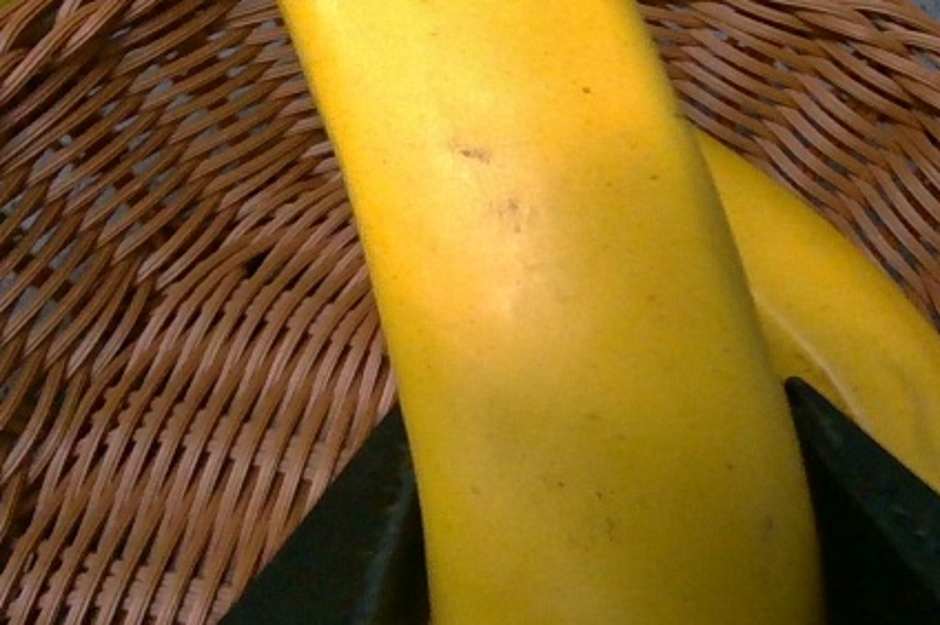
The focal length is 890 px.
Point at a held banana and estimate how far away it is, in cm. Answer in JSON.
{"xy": [519, 216], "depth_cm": 7.1}
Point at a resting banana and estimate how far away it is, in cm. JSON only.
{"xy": [898, 344], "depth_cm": 15.8}
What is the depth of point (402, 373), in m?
0.077
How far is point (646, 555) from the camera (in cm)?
6.7
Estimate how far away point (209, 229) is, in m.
0.198
